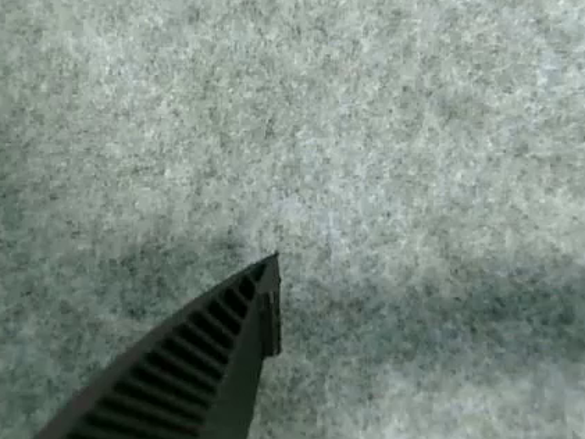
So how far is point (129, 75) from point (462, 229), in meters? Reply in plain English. The straight-line distance between point (129, 75) and point (462, 229) is 0.074 meters.
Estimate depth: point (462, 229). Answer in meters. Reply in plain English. The depth of point (462, 229) is 0.122 meters.
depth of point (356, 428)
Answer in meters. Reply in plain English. The camera's distance to point (356, 428) comes out to 0.123 meters.
